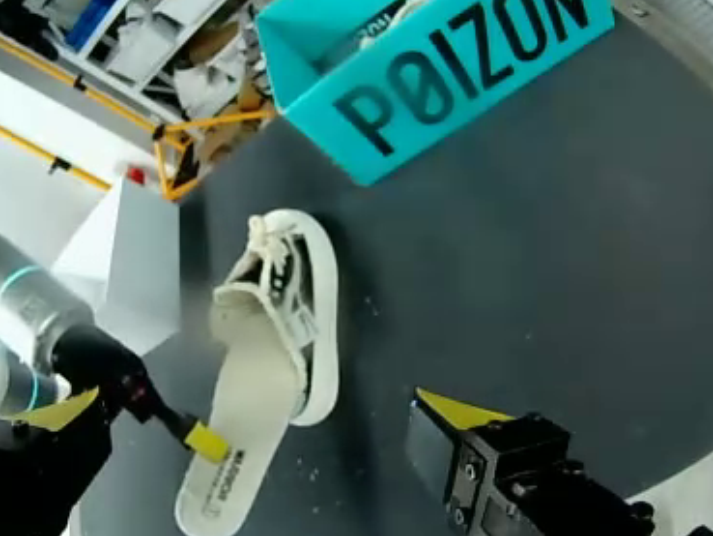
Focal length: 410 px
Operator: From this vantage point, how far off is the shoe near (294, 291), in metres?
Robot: 0.416 metres.
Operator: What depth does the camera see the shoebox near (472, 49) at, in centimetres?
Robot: 35.9 centimetres.
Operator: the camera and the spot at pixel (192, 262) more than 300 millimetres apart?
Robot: Yes.
